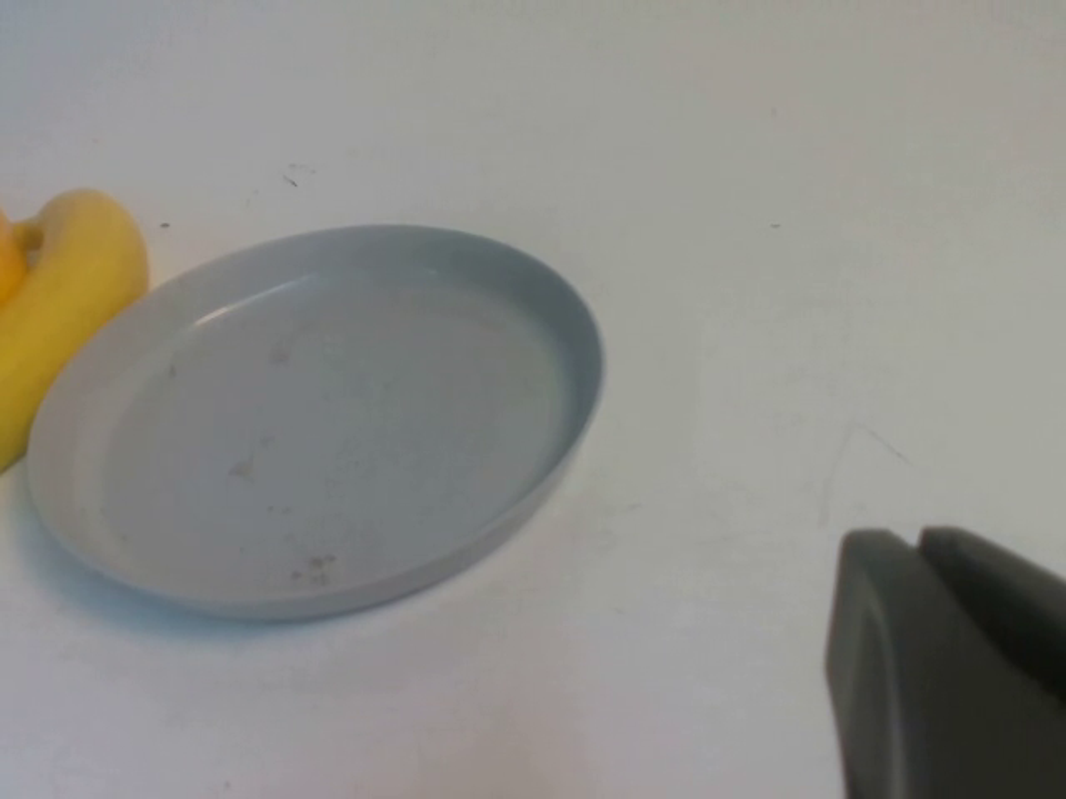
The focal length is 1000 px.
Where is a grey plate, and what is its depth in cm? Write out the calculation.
Position in the image: (318, 416)
Edge pixels: (32, 501), (602, 349)
Apparent size = √((602 - 32)² + (501 - 349)²) = 590 px
True size ≈ 18.6 cm
Distance from the camera = focal length × true size / apparent size = 1000 × 18.6 / 590 = 31.5 cm
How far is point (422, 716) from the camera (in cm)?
25.6
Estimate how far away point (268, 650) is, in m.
0.274
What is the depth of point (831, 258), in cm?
39.1
